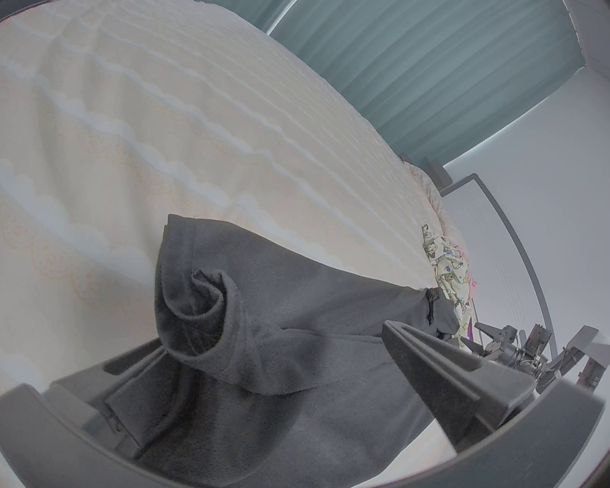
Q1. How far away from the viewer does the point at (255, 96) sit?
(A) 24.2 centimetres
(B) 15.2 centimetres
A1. A

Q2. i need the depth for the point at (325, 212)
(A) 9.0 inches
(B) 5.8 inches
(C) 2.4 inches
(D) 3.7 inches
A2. A

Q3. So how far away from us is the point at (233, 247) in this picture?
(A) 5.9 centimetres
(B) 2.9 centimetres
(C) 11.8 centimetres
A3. C

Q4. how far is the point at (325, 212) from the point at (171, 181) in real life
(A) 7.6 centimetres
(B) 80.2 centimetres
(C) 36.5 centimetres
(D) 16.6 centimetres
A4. D

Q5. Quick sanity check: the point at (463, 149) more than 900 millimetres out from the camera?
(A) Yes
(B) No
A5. A

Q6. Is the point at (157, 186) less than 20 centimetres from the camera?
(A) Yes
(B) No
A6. A

